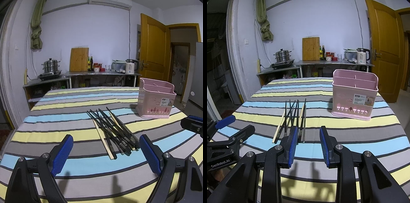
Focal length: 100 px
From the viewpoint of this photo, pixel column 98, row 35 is 57.3 inches away.
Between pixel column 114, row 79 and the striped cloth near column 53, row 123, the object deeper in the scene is pixel column 114, row 79.
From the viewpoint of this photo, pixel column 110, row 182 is 5.3 inches away.
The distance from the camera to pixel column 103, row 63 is 66.4 inches.
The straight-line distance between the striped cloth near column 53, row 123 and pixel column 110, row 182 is 10.4 inches.
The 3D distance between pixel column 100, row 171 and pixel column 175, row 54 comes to 156.9 inches.
